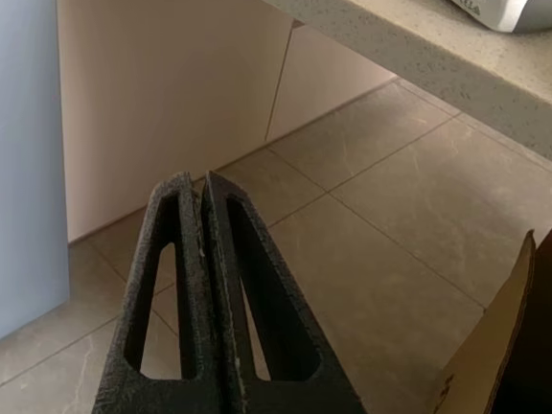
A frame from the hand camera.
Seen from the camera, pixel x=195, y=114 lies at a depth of 136 cm.
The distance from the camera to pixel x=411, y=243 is 169 cm.
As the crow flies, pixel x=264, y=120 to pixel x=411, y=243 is 49 cm.
